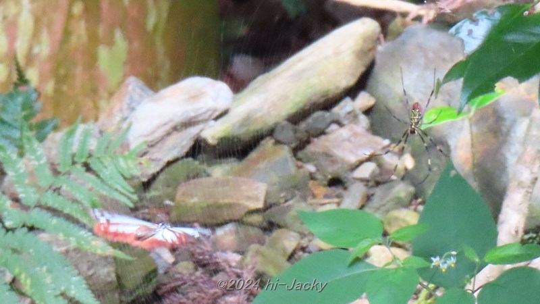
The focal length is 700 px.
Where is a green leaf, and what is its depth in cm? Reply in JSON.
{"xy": [454, 230], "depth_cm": 47.4}
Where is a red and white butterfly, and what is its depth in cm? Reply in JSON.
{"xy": [143, 231], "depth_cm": 58.2}
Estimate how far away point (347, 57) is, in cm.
71.0
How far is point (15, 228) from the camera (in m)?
0.520
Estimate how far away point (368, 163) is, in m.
0.659
